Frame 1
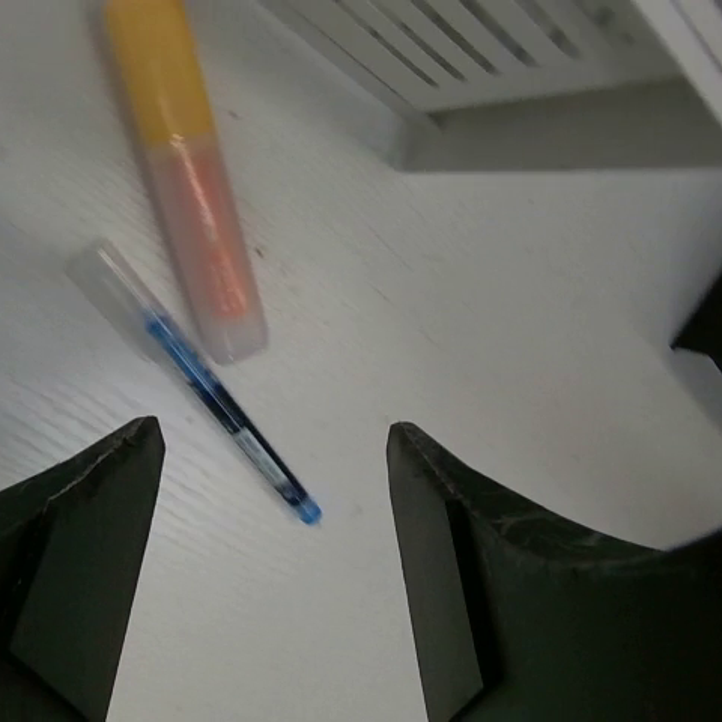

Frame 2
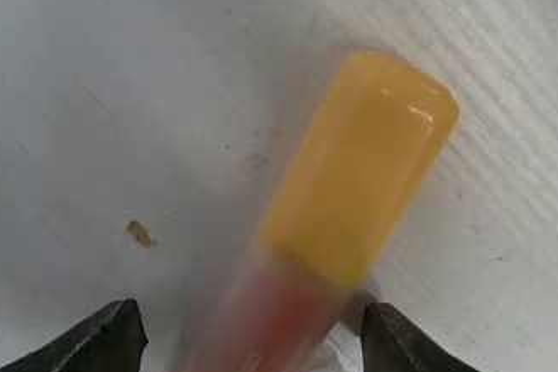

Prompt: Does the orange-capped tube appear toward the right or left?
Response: right

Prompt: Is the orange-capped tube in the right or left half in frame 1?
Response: left

